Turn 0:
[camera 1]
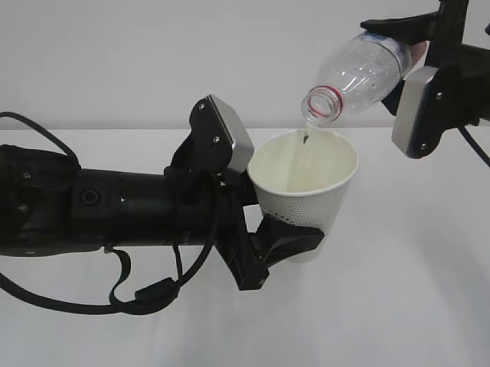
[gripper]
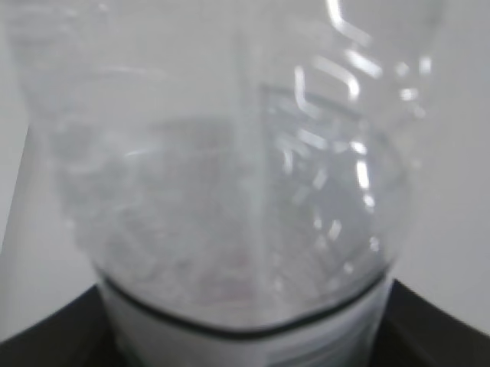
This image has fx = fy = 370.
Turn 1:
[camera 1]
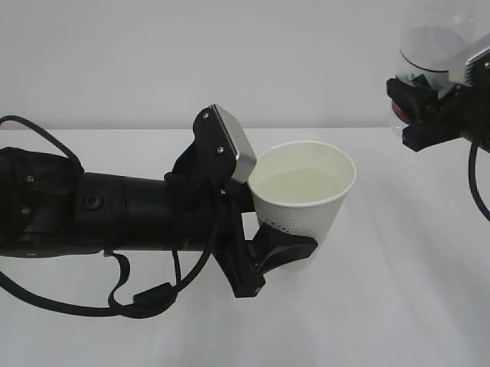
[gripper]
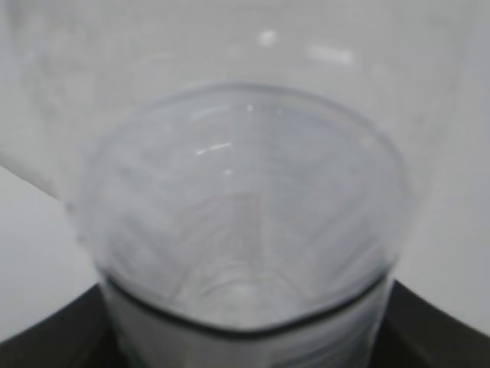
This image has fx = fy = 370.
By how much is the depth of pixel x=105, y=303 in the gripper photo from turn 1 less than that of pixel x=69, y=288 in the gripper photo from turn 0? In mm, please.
292
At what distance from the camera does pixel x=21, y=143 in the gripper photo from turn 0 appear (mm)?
396
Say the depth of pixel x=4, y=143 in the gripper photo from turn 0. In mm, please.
398
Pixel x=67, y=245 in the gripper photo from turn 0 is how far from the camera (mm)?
386
